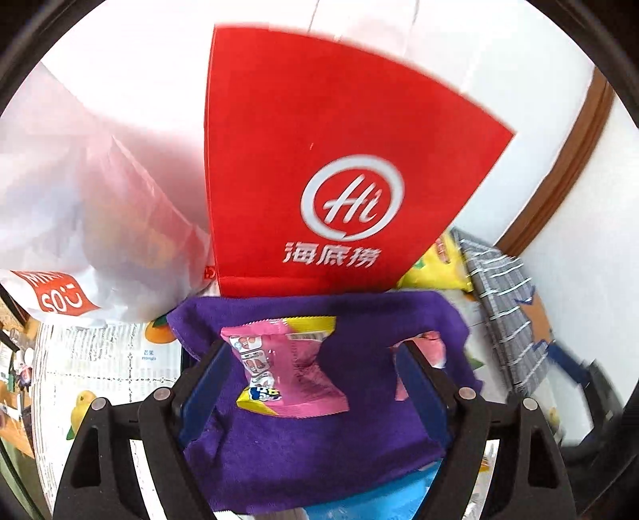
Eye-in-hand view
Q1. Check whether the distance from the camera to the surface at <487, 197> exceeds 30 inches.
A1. No

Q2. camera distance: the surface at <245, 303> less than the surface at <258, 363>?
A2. No

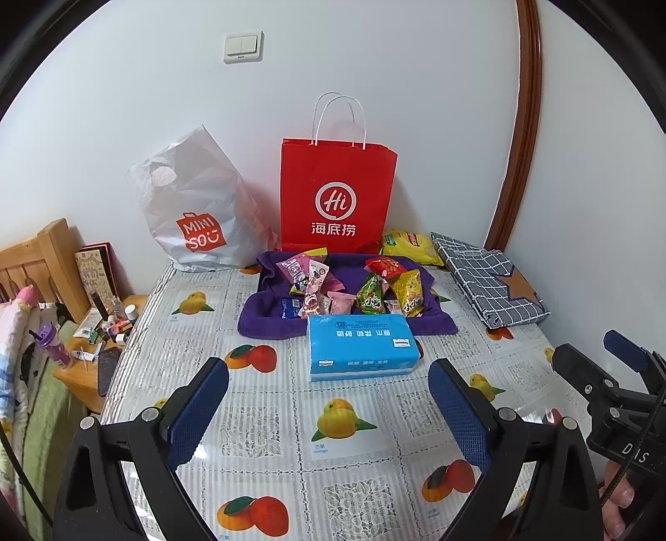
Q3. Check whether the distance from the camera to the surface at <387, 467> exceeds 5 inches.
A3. Yes

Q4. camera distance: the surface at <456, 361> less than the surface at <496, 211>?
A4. Yes

